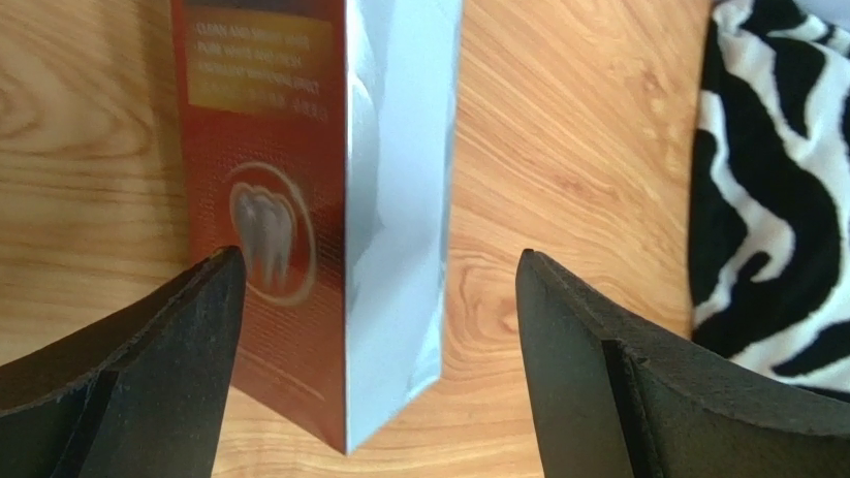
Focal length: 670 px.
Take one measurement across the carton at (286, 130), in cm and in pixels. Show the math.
Actual size ≈ 6.6 cm
Opposite edges: (181, 130), (453, 130)
Apparent size = 453 - 181 = 272 px
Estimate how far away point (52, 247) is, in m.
0.156
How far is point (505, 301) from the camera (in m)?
0.330
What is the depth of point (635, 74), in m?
0.477
